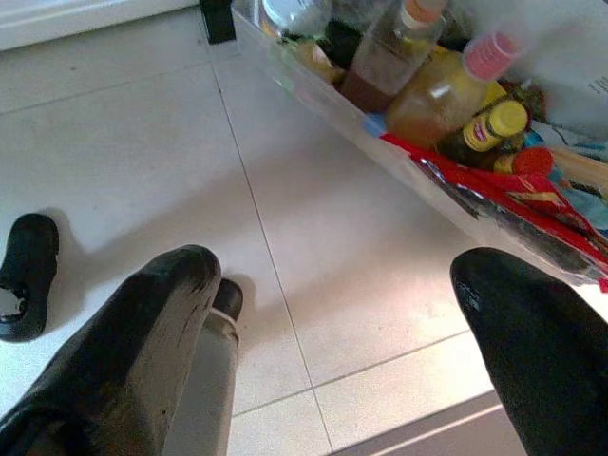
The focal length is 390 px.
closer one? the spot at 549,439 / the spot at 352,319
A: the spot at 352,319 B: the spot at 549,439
B
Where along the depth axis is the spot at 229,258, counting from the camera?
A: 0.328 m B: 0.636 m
B
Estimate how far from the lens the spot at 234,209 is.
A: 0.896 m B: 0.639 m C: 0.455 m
B
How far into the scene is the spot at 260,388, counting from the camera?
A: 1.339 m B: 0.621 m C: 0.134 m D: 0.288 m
B
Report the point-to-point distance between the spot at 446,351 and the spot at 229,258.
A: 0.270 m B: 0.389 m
B
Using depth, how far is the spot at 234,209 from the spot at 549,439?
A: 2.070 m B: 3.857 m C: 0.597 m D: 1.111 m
C
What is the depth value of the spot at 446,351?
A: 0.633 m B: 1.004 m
A
